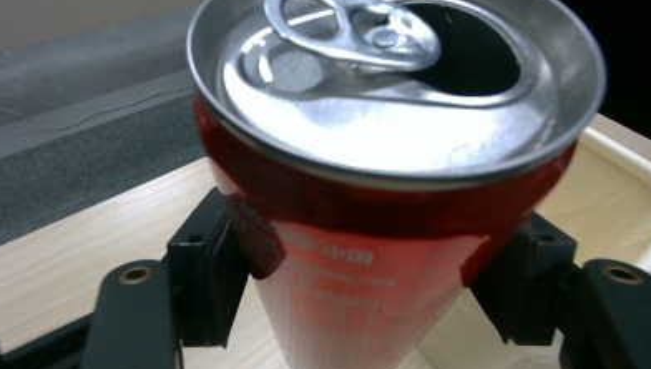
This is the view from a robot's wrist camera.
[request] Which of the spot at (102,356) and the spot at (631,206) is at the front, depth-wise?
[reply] The spot at (102,356), by the look of it.
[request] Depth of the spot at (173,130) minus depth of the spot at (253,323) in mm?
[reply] About 1090 millimetres.
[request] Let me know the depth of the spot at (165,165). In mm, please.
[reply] Around 1271 millimetres.
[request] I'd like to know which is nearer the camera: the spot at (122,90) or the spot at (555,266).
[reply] It looks like the spot at (555,266) is nearer.
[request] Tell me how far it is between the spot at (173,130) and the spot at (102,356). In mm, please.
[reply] Estimated: 1470 millimetres.
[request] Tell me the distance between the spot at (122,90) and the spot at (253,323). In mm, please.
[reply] About 1579 millimetres, straight-line.
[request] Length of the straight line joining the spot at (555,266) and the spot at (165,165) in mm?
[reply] It's about 1349 millimetres.
